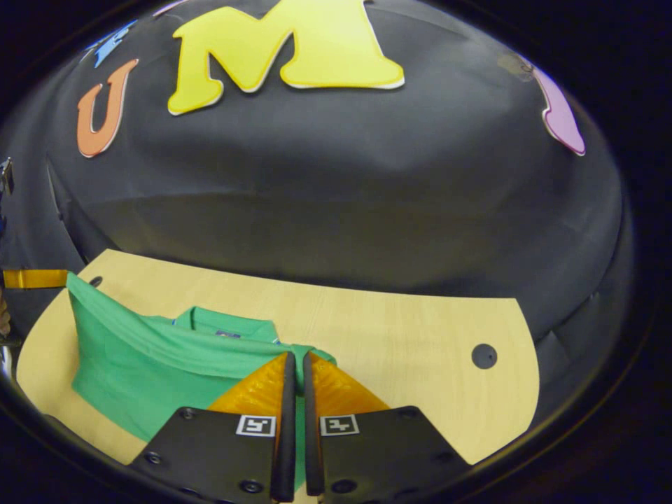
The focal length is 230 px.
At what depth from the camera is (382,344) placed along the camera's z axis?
29.7 centimetres

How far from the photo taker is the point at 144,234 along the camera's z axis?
1.269 feet

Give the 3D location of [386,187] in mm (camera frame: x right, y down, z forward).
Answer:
(68, -95, 281)

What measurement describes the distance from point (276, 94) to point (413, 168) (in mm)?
205

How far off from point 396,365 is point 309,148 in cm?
34.3

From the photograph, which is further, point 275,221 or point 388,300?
point 388,300

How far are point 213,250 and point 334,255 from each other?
9.41 inches

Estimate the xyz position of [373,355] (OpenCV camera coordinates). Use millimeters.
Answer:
(57, 161, 279)

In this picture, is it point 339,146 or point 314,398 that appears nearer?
point 314,398

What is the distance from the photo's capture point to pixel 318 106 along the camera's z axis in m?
0.223

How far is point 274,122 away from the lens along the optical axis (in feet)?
0.789

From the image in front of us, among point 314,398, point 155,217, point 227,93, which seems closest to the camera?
point 314,398

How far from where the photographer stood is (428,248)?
33.2 cm

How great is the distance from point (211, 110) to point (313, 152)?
6.89 inches

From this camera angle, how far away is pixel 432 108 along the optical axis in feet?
0.664

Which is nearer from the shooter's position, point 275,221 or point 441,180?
point 441,180

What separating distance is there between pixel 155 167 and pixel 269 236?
26.9 cm

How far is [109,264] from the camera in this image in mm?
404

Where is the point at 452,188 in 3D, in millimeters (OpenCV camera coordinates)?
(161, -95, 265)

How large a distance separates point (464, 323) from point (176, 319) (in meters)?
0.488

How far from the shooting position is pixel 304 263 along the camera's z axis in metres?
0.387

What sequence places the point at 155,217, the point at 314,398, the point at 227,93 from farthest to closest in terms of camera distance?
the point at 155,217 > the point at 227,93 > the point at 314,398

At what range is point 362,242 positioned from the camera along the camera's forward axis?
1.125 feet
